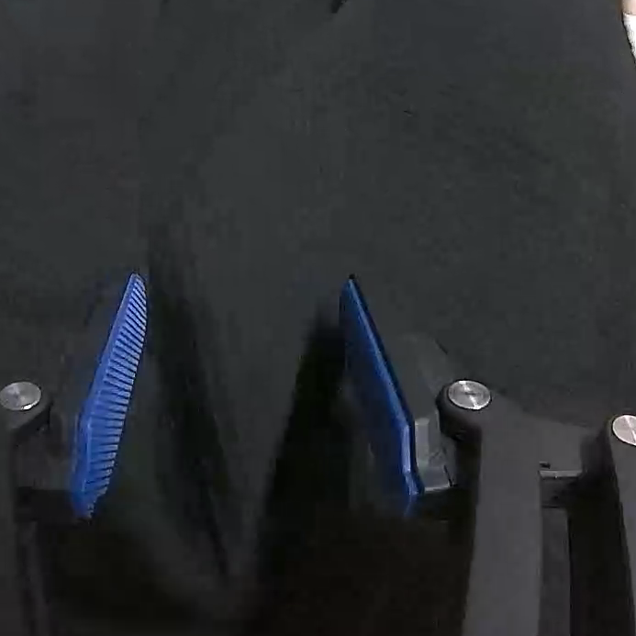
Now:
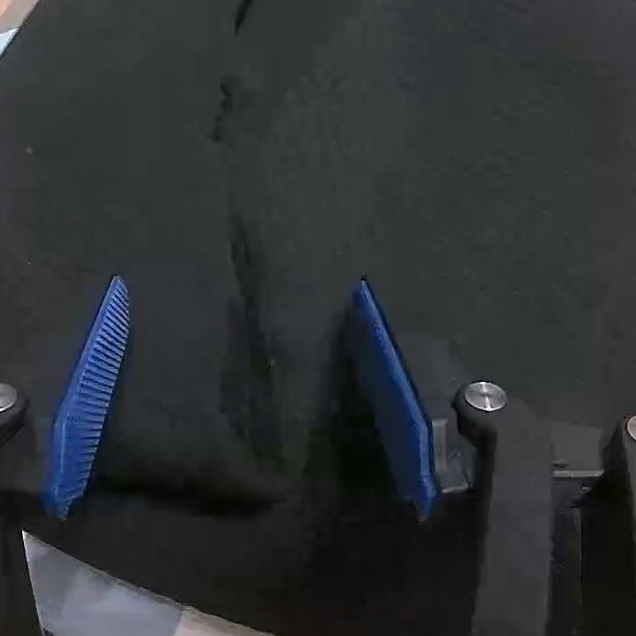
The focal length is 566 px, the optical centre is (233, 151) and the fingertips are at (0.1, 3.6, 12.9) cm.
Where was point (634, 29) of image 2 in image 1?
[584, 102]
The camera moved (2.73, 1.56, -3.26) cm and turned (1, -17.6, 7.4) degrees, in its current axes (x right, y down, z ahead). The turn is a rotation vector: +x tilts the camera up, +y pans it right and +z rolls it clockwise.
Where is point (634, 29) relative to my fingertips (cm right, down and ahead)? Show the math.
Same point in image 1: (584, 102)
Lens distortion: too large to triangulate
Estimated depth: about 16.1 cm
Right of the camera: about 14.3 cm
Down from the camera: about -4.3 cm
From the fingertips = (right, down, depth) - fingertips = (14.3, -4.3, 16.1) - (0.1, 3.6, 12.9) = (14.2, -7.9, 3.2) cm
Between the fingers? no
